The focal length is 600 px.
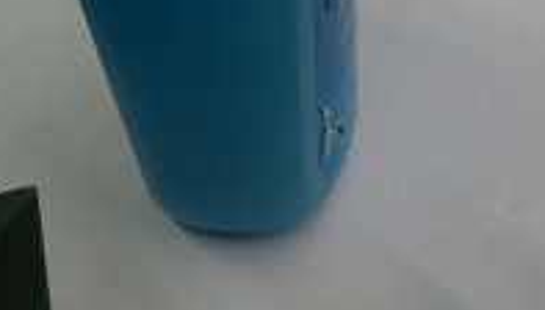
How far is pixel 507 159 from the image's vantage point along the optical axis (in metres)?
0.149

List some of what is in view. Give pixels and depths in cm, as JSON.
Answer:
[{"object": "bottle", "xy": [231, 26], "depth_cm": 9.1}]

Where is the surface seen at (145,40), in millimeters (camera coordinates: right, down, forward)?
(-20, -18, 94)

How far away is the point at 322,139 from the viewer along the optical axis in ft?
0.395

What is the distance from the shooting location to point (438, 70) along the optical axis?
0.171 m

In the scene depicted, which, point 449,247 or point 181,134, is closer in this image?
point 181,134

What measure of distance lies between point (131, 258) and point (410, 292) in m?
0.063

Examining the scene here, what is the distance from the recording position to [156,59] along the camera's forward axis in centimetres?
9.6

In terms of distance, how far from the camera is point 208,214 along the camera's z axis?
0.129 m

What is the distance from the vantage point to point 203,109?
0.104 meters

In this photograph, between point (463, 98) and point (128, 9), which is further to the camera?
point (463, 98)

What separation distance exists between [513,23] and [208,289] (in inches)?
4.74

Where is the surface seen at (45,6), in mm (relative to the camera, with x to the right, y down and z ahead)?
(-77, -50, 205)

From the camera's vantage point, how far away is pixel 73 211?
149mm

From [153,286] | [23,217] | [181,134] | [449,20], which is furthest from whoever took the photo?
[449,20]

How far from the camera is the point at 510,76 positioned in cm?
16.7

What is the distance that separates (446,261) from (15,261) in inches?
3.54

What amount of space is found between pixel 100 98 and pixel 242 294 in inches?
3.05
